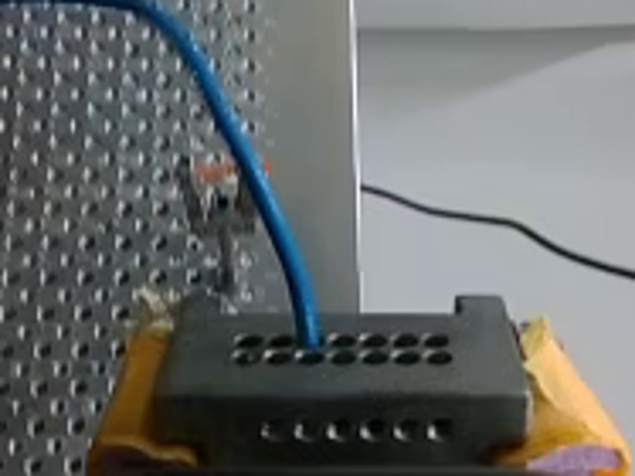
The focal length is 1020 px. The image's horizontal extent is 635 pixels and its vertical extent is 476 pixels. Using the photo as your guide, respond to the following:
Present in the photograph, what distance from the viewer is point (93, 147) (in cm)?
59.1

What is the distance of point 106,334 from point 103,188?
8.5 centimetres

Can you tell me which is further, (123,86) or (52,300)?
(123,86)

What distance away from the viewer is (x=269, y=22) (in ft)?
2.041

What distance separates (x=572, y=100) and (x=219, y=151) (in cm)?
90.3

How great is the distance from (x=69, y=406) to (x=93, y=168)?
0.136 meters

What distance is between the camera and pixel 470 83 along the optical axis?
55.04 inches

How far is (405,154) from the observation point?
136.1 centimetres

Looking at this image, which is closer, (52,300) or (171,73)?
(52,300)

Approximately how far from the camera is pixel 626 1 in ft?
4.519

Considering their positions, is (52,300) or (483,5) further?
(483,5)

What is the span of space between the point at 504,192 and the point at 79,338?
87.9 centimetres

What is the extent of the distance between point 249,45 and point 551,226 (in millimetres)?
797

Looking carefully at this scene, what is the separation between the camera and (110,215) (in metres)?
0.579

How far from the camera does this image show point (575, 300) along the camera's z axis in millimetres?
1295

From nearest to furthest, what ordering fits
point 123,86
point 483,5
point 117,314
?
point 117,314 < point 123,86 < point 483,5

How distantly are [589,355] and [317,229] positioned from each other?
30.80 inches

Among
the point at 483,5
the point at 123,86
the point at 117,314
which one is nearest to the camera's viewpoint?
the point at 117,314

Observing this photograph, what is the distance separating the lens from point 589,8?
1390 millimetres

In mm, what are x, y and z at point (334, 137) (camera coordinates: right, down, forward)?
(10, -59, 601)

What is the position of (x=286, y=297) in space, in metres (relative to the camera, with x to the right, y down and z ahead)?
(-0.017, 0.033, 0.566)

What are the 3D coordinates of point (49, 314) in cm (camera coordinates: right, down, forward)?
(-14.7, 4.2, 56.1)

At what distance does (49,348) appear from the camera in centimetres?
55.5
